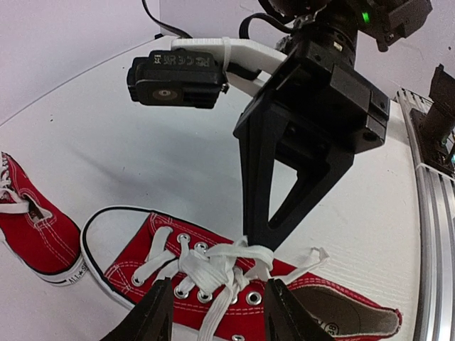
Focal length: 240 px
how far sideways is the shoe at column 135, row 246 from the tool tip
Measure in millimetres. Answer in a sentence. Laterally, the shoe at column 135, row 246 lies away from the gripper tips by 65 mm to the left.
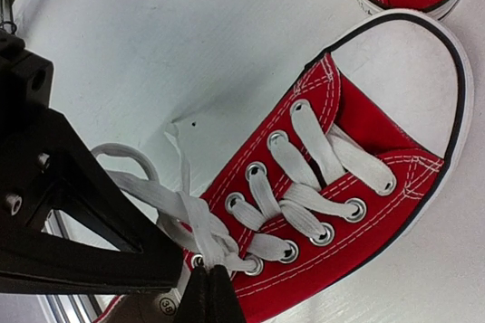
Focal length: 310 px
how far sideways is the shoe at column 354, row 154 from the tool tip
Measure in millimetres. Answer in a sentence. Laterally, the shoe at column 354, row 154 lies away from the gripper tips by 53 mm to the right.
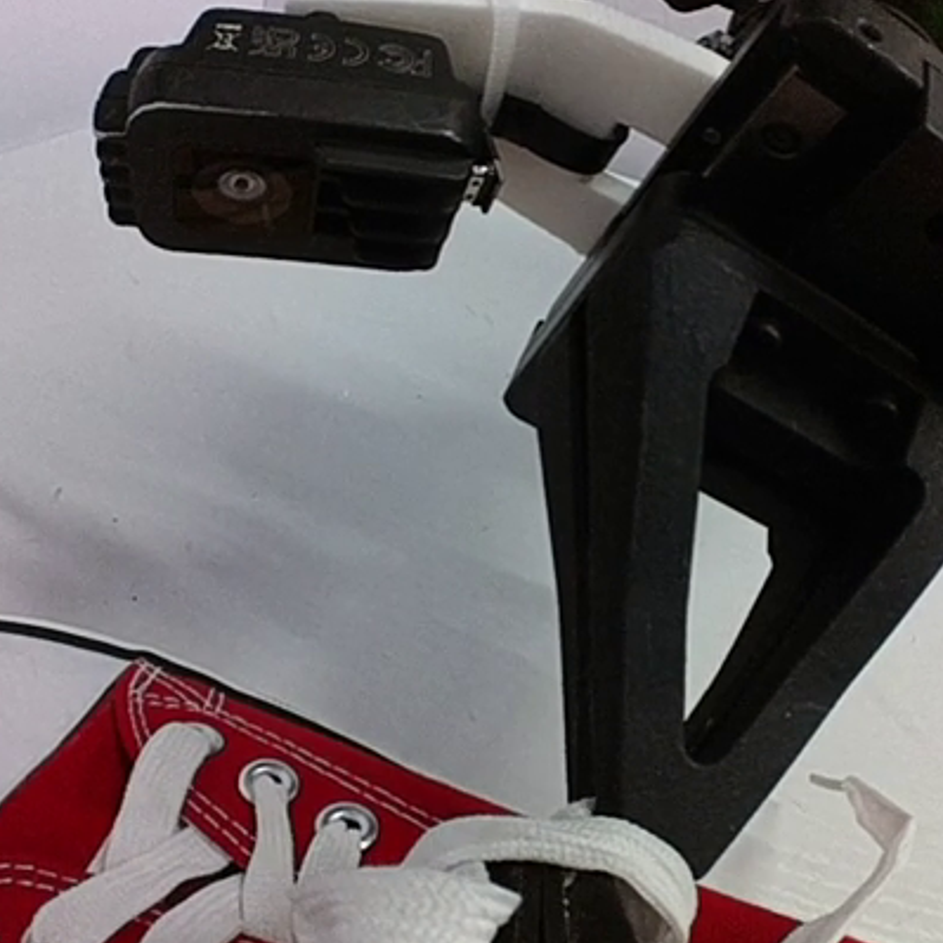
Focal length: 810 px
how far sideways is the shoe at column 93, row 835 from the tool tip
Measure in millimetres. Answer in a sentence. Laterally, the shoe at column 93, row 835 lies away from the gripper tips by 73 mm to the left.
